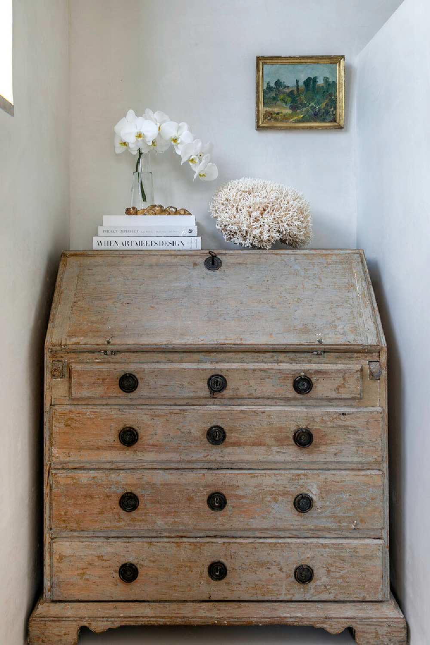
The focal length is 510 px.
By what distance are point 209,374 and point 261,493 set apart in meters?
0.41

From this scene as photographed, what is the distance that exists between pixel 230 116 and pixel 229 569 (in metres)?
1.72

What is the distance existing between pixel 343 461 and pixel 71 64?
188 centimetres

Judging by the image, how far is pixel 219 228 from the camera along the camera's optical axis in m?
1.88

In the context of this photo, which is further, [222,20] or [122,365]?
[222,20]

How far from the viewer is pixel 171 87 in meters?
2.11

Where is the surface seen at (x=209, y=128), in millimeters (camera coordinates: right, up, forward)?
(-24, 809, 2115)

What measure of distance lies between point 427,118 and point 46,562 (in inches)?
69.1

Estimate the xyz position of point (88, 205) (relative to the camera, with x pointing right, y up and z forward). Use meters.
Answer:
(-0.53, 0.49, 2.13)

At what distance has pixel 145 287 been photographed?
1.69 meters

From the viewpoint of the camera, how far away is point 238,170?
2121mm

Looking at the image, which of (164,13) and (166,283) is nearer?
(166,283)

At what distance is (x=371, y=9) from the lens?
6.87 feet

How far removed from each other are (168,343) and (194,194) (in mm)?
825

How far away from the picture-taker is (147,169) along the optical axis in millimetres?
2080

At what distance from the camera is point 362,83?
2.03 metres

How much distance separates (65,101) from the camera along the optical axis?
204 centimetres

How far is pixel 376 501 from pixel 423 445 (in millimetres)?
239

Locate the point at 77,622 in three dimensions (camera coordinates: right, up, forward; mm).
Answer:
(-420, -918, 1550)

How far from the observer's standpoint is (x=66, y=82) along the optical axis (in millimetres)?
2066

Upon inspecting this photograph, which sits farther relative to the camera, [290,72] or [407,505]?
[290,72]
